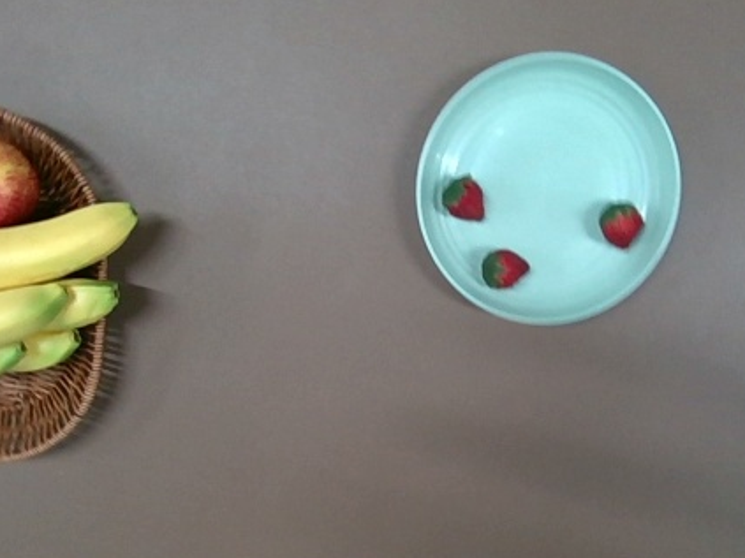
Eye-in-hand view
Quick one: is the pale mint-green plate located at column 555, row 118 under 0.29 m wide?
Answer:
yes
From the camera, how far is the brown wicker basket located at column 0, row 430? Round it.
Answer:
The camera is 0.56 m from the brown wicker basket located at column 0, row 430.
